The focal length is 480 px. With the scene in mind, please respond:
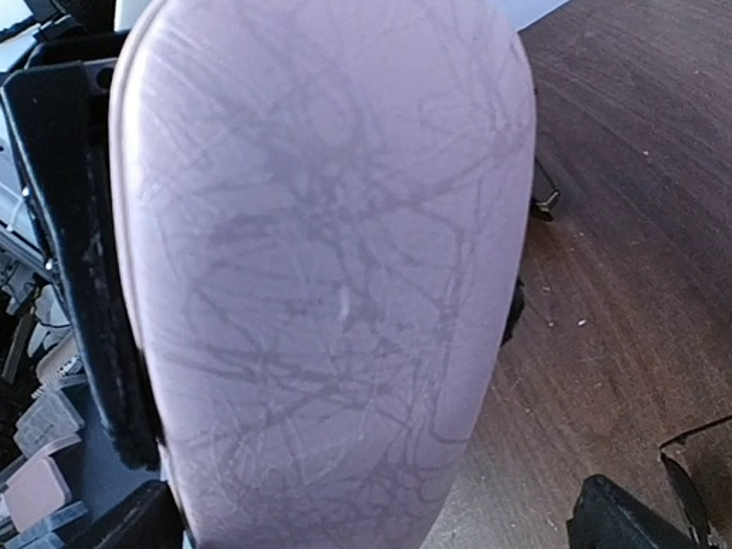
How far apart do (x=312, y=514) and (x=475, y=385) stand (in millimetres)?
35

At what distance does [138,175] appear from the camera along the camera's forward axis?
47 mm

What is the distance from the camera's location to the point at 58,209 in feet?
0.22

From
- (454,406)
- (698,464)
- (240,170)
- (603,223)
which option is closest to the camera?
(240,170)

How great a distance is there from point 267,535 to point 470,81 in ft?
0.25

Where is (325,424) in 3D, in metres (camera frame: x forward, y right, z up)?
(0.066, -0.006, -0.021)

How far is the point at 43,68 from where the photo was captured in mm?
80

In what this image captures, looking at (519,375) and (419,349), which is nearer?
(419,349)

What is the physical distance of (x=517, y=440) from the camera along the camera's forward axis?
0.908 ft

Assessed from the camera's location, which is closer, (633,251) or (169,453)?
(169,453)

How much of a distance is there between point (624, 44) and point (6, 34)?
523 mm

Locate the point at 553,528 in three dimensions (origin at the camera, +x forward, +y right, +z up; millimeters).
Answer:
(233, 106, -145)

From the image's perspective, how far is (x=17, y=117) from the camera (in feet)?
0.24

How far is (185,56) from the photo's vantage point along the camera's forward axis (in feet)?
0.14

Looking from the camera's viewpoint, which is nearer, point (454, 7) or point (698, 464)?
point (454, 7)

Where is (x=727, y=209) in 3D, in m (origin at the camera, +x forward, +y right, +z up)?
(0.263, 0.247, 0.042)

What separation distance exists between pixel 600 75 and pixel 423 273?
444 millimetres

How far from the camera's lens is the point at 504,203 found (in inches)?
2.40

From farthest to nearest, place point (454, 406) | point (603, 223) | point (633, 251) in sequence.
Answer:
point (603, 223)
point (633, 251)
point (454, 406)

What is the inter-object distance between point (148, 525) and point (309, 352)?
2.29 inches

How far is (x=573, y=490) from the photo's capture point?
239 millimetres

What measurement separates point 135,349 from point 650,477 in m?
0.26

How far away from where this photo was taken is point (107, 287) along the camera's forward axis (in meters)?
0.06
